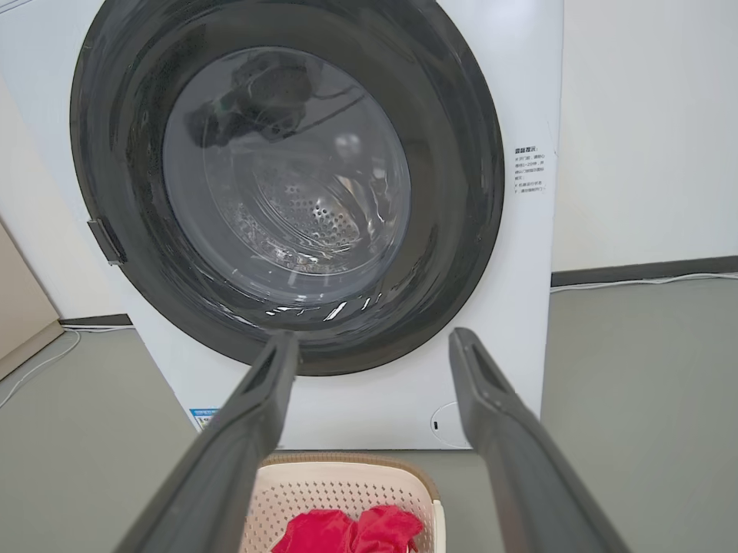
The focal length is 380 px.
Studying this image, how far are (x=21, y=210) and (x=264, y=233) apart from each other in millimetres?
1155

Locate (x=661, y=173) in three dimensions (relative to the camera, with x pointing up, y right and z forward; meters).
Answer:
(0.238, 0.671, 0.878)

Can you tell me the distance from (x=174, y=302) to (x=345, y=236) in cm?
25.4

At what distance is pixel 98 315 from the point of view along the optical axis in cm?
132.4

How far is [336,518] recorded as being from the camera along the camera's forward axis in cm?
51.0

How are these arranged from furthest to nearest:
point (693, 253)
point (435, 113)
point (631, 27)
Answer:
1. point (693, 253)
2. point (631, 27)
3. point (435, 113)

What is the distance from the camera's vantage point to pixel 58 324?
53.55 inches

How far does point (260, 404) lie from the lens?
7.9 centimetres

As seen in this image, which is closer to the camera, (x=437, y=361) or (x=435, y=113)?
(x=435, y=113)

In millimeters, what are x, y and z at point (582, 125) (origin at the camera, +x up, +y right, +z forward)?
(333, 470, 857)

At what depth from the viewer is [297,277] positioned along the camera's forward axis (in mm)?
521

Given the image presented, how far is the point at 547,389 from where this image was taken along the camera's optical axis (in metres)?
0.699

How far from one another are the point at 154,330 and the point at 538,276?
0.555 m

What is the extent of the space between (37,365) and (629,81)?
1865 millimetres

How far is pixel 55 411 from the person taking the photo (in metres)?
0.976

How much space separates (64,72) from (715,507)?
950 mm

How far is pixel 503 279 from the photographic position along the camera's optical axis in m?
0.455

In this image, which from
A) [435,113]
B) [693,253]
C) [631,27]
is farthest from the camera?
[693,253]

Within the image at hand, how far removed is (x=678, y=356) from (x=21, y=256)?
1.865m

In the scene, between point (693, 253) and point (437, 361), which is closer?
point (437, 361)

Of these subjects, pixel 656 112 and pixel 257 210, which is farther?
pixel 656 112

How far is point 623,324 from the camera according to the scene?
832 mm

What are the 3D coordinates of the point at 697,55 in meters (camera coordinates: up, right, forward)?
(0.443, 0.656, 0.763)
